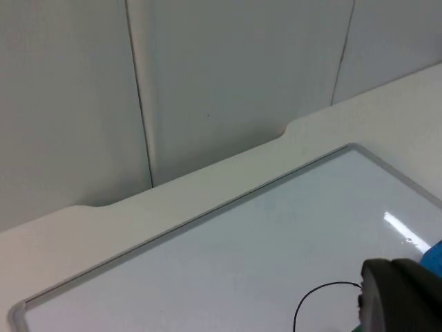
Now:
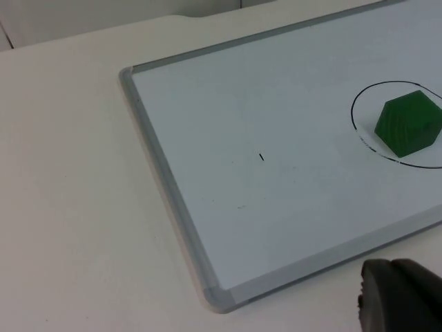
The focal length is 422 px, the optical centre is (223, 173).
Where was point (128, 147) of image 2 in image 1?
out of view
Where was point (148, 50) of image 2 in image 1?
[45, 265]
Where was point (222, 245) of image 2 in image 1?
out of view
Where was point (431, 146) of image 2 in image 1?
out of view
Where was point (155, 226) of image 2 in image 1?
out of view
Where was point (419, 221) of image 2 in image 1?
out of view
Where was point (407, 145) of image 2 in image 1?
out of view
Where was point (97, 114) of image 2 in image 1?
out of view
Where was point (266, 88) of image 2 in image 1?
[192, 310]
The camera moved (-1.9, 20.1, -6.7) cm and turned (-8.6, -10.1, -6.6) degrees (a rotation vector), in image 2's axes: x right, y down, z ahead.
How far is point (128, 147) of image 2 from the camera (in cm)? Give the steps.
Match in image 1: out of view, so can't triangulate
Depth ≈ 52.2 cm
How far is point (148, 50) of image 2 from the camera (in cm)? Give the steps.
Match in image 1: (45, 265)
Lens distortion: small
Without the rotation = (45, 265) rotated by (8.6, 10.1, 6.6) degrees = (125, 182)
Parallax in y = 182 - 50 = 132 px
Pixels from centre = 182 - 173 = 9 px
Depth = (focal length × move down - pixels from centre × move ahead) / parallax = (422 × 20.1 - 9 × (-6.7)) / 132 = (8482.2 - (-60.3)) / 132 = 8542.5 / 132 = 64.7 cm
